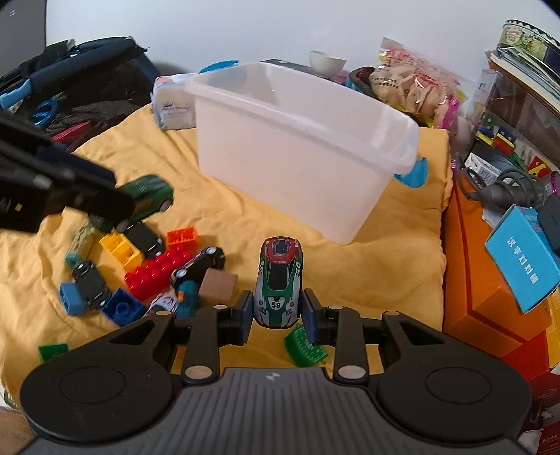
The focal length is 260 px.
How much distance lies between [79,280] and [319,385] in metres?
0.259

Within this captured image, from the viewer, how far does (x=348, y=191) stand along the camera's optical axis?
262 mm

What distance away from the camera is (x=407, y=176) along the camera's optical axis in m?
0.253

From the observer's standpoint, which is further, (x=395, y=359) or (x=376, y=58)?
(x=376, y=58)

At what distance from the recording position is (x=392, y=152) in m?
0.338

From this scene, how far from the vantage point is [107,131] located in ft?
1.284

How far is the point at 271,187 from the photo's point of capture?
1.035ft

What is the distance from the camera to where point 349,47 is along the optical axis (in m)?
0.602

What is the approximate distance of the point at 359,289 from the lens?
27.2 centimetres

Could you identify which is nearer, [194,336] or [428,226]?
[194,336]

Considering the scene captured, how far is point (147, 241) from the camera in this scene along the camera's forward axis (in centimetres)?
25.4

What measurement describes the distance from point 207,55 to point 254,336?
1.007 meters

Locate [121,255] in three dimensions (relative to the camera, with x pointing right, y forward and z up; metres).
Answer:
(-0.164, 0.239, -0.021)

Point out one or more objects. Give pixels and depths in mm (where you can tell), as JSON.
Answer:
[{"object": "yellow cloth", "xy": [368, 259], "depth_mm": 303}, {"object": "green car", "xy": [147, 196], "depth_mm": 145}, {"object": "bin", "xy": [298, 158], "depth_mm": 263}, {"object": "green brick", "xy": [306, 347]}, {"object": "wooden cube", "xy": [218, 289], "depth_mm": 221}]

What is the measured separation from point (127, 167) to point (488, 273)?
50.3 cm

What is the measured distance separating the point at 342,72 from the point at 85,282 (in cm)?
79.5

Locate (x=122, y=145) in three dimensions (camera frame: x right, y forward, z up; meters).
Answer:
(-0.267, 0.372, 0.156)

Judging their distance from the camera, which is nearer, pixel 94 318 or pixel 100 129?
pixel 94 318
